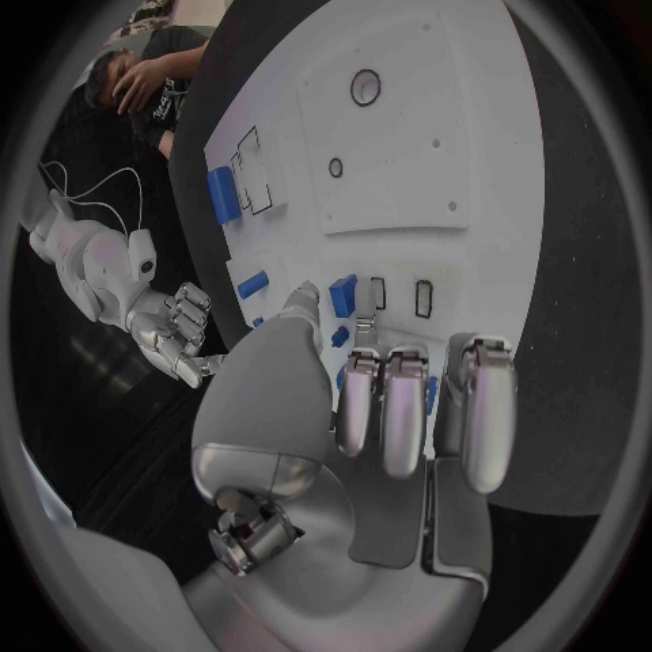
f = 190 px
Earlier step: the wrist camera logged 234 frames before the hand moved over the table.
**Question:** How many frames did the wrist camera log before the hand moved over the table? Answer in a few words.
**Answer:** 234 frames

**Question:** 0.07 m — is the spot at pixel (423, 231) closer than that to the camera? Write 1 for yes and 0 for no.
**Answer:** 0

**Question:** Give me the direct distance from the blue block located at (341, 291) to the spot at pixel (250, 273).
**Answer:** 0.164 m.

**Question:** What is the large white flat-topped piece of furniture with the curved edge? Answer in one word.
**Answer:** Table

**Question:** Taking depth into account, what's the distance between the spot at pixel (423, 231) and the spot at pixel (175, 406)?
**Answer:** 1.370 m.

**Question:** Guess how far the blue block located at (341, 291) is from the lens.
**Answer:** 0.129 m.

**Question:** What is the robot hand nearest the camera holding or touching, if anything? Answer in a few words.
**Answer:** Possibly a small blue block

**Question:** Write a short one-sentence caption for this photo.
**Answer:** A silver robot hand reaches over a white table with blue blocks and boards with outlined shapes.

